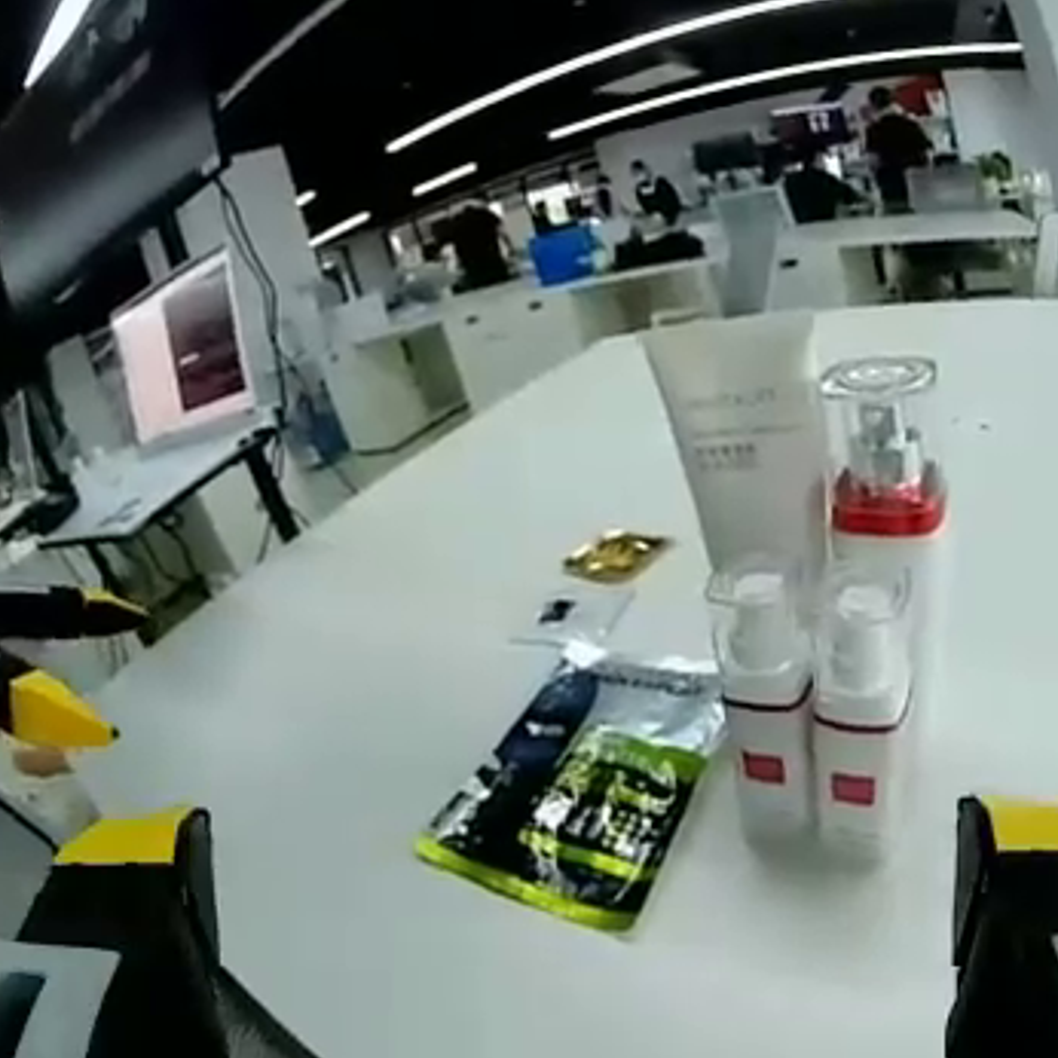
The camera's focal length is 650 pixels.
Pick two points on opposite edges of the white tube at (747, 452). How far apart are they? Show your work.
Physical size ~ 5.0 cm
Endpoints: (682, 459), (822, 445)
Size in pixels = sqrt((822 - 682)**2 + (459 - 445)**2) = 141 px
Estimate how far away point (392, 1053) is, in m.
0.178
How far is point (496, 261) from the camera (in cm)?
421.0
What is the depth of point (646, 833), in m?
0.251
